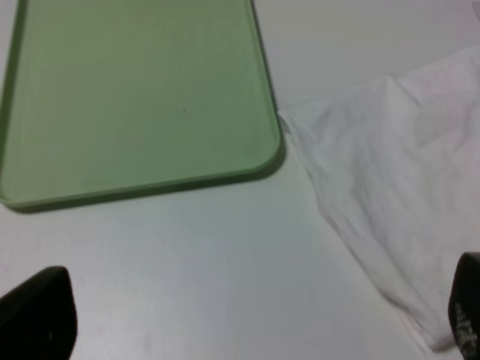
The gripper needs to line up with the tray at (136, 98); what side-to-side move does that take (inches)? 4 inches to the left.
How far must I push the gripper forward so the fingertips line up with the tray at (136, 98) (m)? About 0.34 metres.
